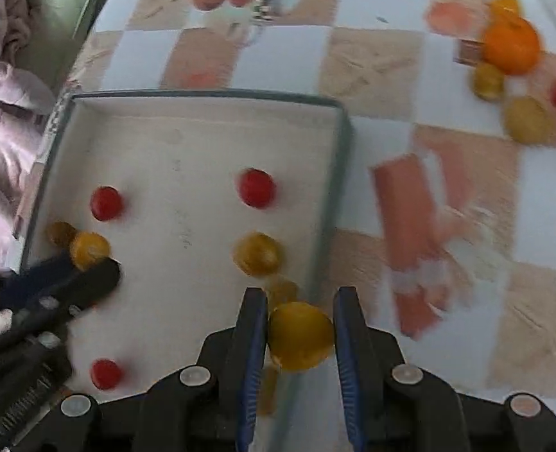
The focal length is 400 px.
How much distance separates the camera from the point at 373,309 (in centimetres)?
19.6

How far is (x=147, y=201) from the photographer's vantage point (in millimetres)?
253

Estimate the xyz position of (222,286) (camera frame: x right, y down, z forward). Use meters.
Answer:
(-0.032, 0.035, 0.223)

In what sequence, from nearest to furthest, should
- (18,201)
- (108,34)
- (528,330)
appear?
(528,330) < (108,34) < (18,201)

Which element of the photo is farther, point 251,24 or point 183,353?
point 251,24

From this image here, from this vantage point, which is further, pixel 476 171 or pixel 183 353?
pixel 183 353

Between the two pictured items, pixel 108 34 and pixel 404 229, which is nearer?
pixel 404 229

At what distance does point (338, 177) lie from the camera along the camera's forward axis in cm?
19.8

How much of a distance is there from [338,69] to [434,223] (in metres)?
0.112

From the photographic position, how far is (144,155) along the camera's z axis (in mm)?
262

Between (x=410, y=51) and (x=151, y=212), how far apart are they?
19.4 centimetres

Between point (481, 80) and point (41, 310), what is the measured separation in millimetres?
239

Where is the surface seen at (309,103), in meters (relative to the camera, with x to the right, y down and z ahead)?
(0.016, -0.063, 0.196)

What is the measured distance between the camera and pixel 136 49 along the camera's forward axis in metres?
0.294

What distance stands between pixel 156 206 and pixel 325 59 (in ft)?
0.473

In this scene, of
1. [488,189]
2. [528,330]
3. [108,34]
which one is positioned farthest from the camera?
[108,34]

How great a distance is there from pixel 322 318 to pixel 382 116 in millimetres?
138

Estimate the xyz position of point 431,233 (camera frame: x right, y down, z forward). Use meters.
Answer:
(0.079, 0.004, 0.193)

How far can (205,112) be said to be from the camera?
0.239m

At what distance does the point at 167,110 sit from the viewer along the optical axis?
0.250 m

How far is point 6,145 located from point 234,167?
466 millimetres

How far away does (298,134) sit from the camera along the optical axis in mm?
226

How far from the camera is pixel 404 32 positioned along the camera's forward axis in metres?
0.219
